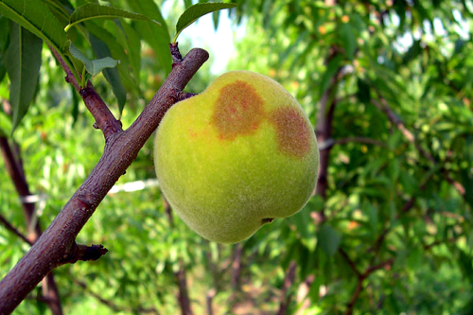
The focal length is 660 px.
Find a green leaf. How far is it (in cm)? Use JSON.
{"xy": [22, 69], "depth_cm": 29.3}
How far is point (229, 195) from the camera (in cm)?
24.1
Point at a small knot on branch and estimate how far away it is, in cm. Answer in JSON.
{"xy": [85, 253], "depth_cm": 21.1}
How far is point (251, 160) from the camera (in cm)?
23.6
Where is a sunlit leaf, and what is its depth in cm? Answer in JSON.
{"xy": [102, 14], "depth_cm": 24.1}
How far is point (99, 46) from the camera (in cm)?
29.9
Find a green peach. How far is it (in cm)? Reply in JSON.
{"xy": [236, 156], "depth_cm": 23.6}
